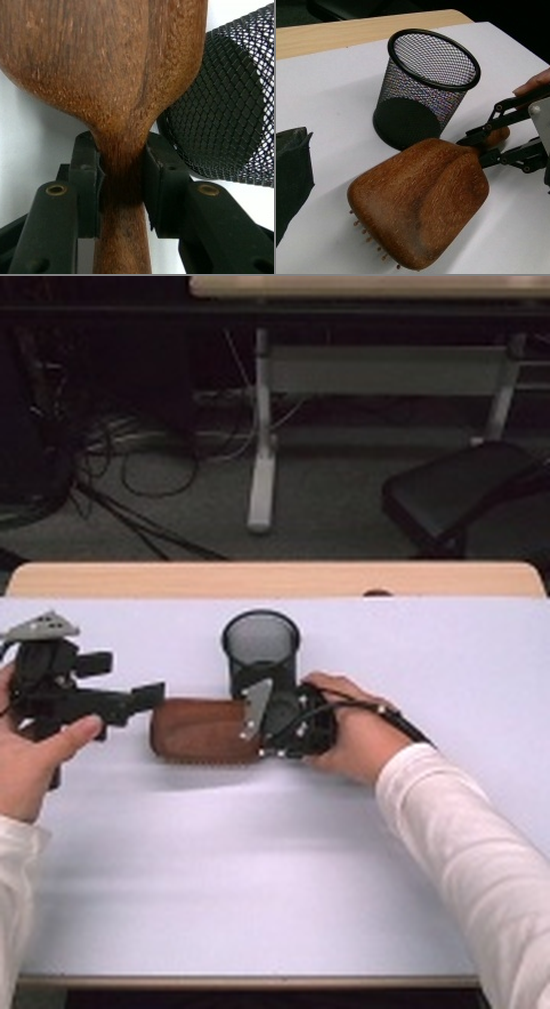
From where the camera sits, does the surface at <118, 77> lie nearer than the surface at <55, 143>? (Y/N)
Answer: Y
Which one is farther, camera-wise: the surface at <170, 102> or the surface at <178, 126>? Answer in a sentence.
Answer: It's the surface at <178, 126>.
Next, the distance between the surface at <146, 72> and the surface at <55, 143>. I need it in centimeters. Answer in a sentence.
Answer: I'd say 5.2 centimeters.
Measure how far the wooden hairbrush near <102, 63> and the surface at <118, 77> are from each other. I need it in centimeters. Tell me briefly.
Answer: approx 0.6 centimeters
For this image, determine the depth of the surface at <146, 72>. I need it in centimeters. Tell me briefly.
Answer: Somewhere near 6.8 centimeters.
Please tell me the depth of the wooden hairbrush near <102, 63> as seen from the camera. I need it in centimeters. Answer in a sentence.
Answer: It's 6.2 centimeters away.
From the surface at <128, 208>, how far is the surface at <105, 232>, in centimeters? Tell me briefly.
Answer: 1.1 centimeters
